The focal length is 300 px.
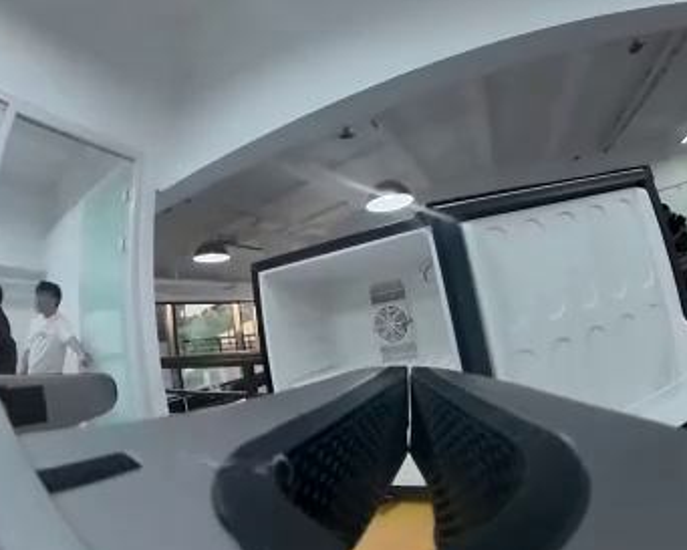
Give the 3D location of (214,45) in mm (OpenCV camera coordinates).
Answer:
(-1154, -1813, 2066)

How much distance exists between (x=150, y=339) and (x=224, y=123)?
144.3 centimetres

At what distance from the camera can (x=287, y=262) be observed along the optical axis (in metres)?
0.604

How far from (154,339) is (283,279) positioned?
5.552ft

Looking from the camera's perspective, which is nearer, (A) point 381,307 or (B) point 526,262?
(B) point 526,262

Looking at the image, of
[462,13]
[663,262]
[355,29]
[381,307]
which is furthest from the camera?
[355,29]

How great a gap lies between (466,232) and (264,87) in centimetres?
183.8

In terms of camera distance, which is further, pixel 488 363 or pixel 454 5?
pixel 454 5

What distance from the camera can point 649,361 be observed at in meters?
0.320

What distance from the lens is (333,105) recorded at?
143.4 centimetres

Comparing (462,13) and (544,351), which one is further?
(462,13)

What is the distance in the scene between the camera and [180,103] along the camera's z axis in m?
2.188

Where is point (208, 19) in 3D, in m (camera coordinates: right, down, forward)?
(-1.258, -2.067, 2.011)

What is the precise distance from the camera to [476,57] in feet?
3.598

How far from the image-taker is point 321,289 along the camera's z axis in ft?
2.591

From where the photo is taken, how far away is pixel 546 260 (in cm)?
36.9

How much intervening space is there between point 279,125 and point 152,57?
1.672 meters

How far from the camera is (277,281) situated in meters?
0.662

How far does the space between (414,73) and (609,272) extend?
130.3 cm

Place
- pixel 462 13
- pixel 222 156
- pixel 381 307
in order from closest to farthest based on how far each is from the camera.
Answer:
pixel 381 307
pixel 462 13
pixel 222 156

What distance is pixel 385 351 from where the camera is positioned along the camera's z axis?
71.2 cm

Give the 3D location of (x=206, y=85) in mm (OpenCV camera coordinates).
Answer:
(-1110, -1386, 2033)

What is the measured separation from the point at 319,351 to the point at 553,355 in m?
0.514
